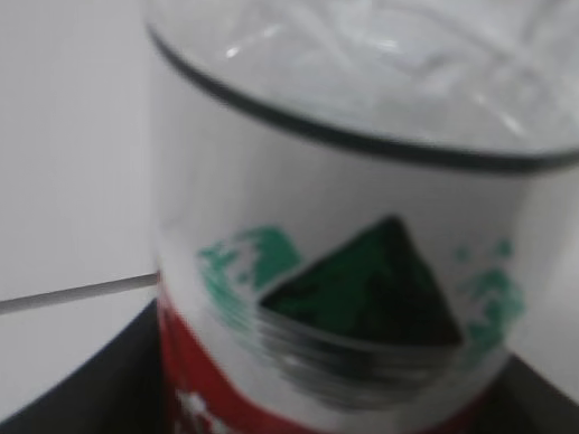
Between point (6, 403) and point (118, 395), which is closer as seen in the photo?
point (118, 395)

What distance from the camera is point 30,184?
28.7 cm

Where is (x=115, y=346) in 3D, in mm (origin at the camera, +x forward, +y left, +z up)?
(97, 30, -22)

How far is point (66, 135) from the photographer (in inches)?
11.61

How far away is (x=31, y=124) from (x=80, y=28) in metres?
0.06

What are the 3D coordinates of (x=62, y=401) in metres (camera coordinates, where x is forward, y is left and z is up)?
(0.081, 0.032, -0.026)

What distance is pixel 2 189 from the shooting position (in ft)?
0.91

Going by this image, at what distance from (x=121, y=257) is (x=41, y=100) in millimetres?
100

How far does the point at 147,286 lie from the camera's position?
1.144 feet

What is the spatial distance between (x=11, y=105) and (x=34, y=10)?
49 millimetres

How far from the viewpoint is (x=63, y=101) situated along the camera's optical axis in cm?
29.1

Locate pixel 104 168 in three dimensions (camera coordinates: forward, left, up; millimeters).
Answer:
(313, 104, 28)

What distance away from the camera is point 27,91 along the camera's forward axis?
0.28m

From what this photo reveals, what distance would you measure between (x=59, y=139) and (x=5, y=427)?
9.59 inches

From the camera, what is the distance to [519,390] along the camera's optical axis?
86mm

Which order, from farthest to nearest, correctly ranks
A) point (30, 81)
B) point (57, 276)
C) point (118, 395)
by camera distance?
point (57, 276)
point (30, 81)
point (118, 395)

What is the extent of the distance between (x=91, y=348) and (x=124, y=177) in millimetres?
102

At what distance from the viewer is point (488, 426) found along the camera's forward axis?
91 mm

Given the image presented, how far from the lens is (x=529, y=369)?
0.09 metres

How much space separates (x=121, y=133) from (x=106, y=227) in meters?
0.06

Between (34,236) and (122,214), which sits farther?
(122,214)

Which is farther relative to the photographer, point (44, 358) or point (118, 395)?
point (44, 358)

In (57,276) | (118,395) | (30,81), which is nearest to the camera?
(118,395)
